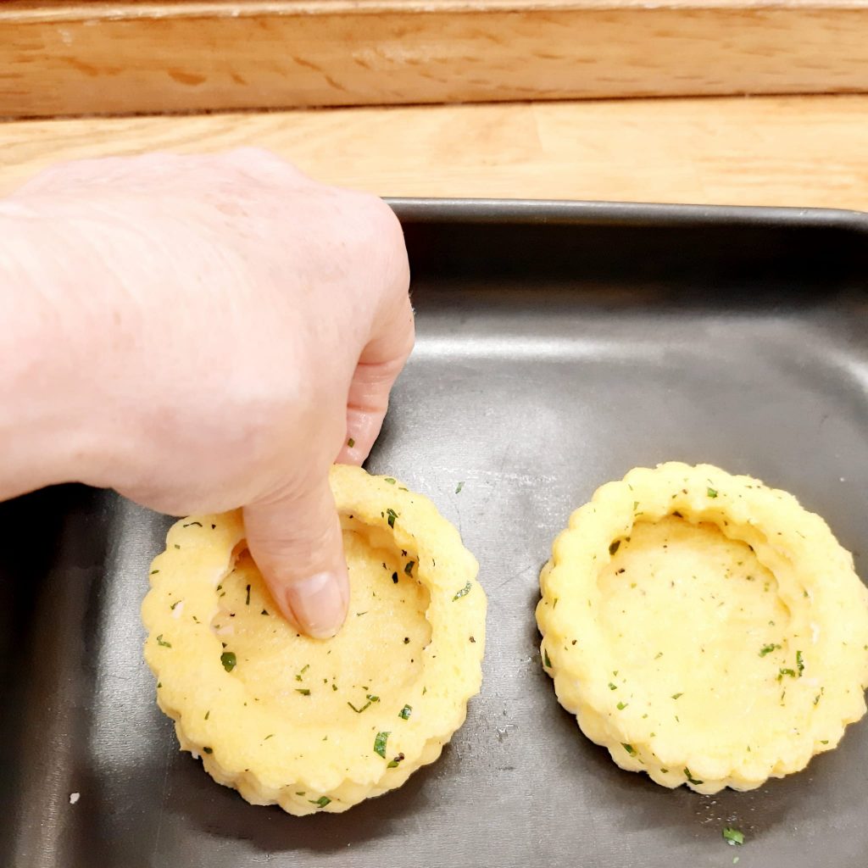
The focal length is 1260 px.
The span of the yellow dough located at 306,682 from edge to edge is 0.08 m.
The picture puts the yellow dough located at 306,682 at a depth of 0.30 m.
